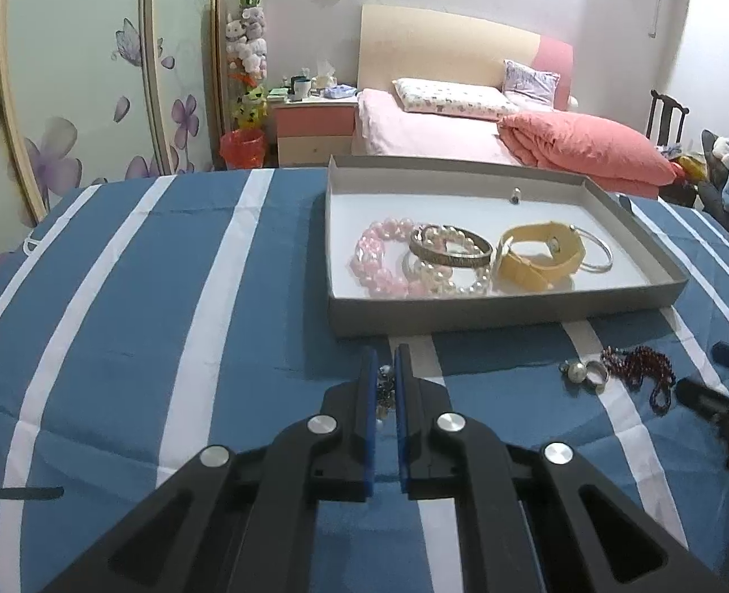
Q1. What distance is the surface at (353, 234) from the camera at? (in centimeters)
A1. I'd estimate 29.3 centimeters.

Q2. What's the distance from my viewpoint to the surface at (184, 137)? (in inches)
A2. Looks like 56.3 inches.

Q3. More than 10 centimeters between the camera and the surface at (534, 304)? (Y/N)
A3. Y

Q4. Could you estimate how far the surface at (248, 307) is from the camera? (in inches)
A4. It's roughly 9.1 inches from the lens.

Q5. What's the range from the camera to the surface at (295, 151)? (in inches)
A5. I'd estimate 71.9 inches.

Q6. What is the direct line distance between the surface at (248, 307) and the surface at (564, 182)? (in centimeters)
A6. My estimate is 38.8 centimeters.

